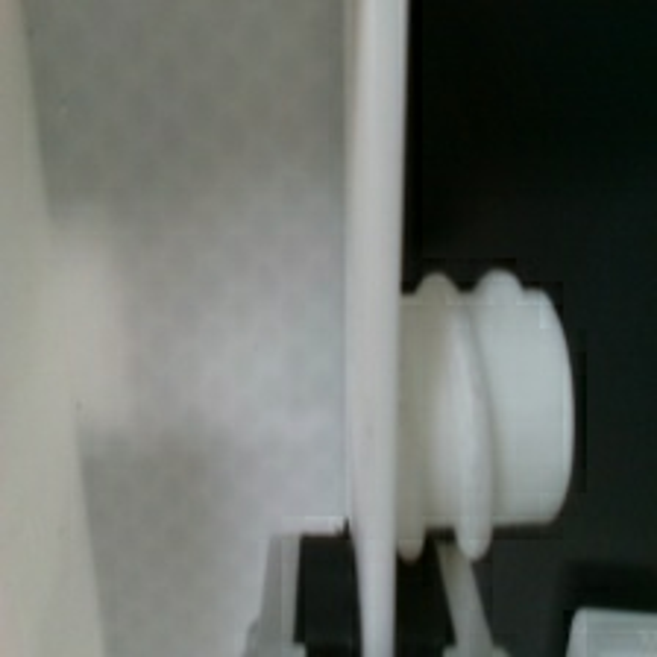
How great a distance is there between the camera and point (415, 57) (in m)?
0.094

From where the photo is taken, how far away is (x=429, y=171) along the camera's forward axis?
98mm

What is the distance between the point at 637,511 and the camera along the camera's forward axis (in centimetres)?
11.6

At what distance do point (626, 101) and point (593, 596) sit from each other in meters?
0.071

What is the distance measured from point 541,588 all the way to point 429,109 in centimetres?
7.6

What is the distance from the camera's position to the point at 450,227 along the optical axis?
0.100 m

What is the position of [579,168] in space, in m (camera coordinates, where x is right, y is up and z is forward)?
(0.052, 0.018, 0.099)

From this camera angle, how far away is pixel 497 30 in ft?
0.305

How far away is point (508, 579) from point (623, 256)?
5.2 centimetres

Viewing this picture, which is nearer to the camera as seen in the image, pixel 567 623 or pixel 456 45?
pixel 456 45

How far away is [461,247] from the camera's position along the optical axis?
101 millimetres

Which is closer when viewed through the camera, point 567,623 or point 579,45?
point 579,45

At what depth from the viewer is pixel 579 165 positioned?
99 millimetres

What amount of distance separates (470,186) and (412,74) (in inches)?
0.73

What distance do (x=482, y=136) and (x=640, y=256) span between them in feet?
0.131

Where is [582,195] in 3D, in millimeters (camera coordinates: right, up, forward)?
(53, 16, 100)

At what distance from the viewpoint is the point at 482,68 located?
0.094 metres

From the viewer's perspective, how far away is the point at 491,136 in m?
0.097

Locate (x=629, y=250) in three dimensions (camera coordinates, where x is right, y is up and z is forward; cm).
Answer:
(6.5, 0.9, 10.3)
